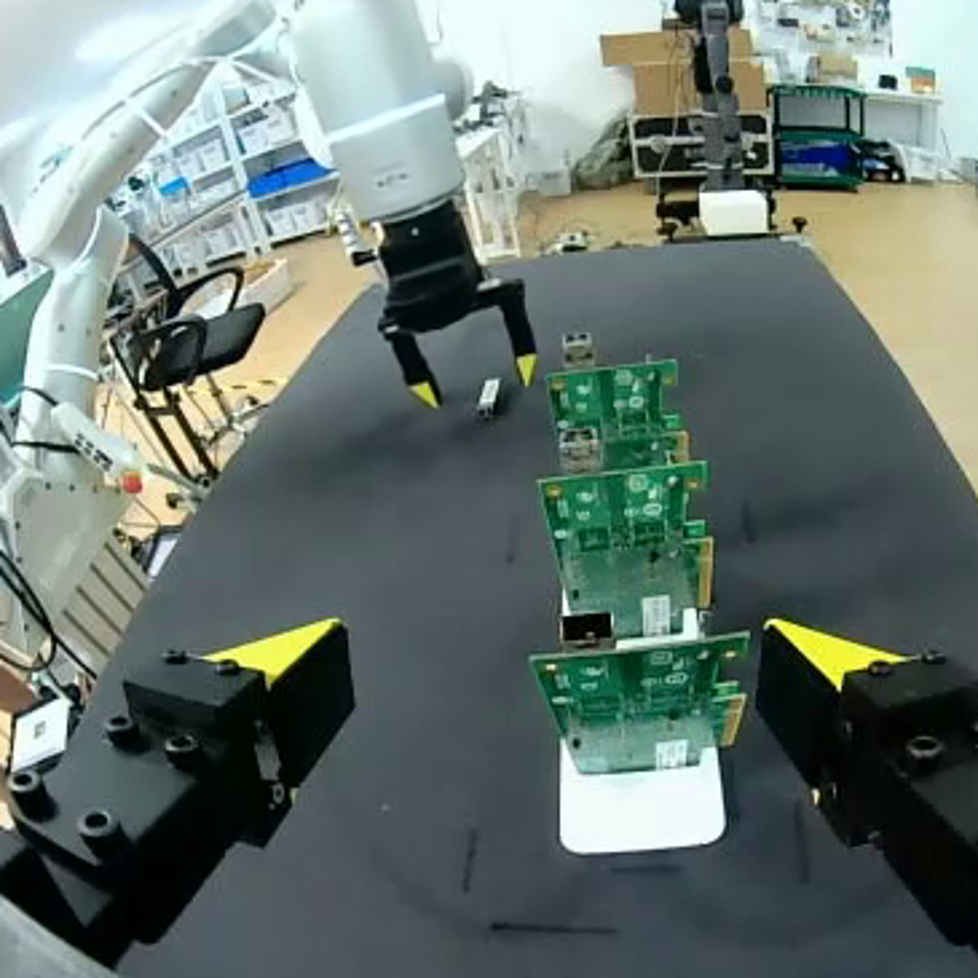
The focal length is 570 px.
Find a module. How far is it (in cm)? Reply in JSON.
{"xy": [631, 550], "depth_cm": 24.0}
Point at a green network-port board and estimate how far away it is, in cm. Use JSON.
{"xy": [614, 403], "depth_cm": 28.4}
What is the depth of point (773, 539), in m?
0.355
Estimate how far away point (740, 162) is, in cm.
222.8
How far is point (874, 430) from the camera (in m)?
0.421
